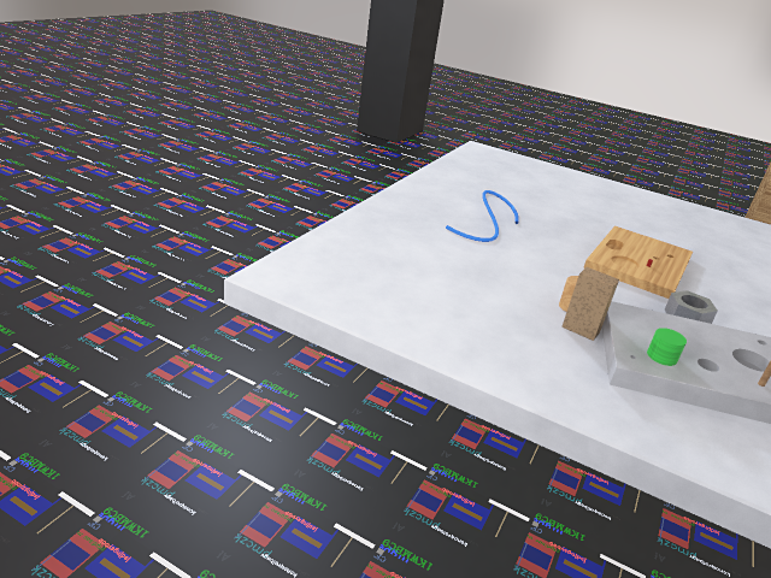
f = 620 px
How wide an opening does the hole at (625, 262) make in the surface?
3.1 centimeters
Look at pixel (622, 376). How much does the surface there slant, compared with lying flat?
89 deg
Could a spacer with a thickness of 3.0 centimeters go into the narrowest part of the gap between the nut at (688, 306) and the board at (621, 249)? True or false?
False
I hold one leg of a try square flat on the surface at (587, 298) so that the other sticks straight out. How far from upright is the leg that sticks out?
90 deg
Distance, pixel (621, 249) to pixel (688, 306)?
13.6 centimeters
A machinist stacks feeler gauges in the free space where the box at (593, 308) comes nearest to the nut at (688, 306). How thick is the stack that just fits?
9.2 centimeters
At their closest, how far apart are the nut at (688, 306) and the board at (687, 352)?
1.2 centimeters
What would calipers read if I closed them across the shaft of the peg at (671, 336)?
2.5 centimeters
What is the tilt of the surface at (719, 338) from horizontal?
0 deg
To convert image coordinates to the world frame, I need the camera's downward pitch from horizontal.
30 deg
